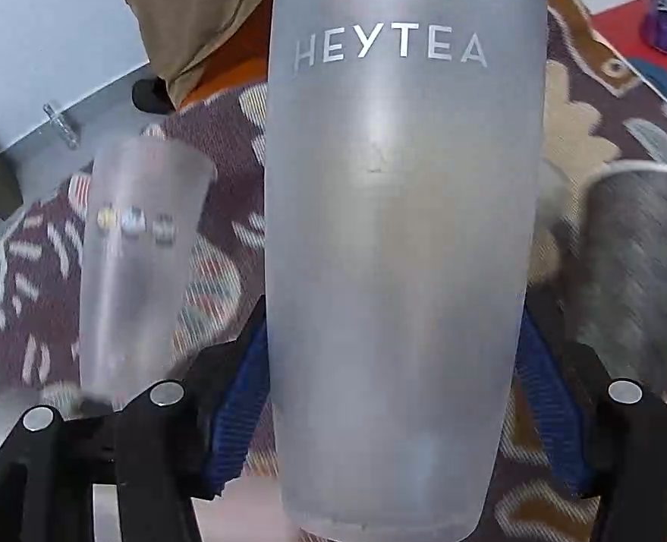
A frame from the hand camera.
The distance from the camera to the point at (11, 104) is 1299 mm.
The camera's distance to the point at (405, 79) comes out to 81 mm.
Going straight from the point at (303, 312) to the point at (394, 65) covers 52 mm.
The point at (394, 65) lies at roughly 81 mm from the camera.
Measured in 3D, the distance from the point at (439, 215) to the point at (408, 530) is 71 mm.
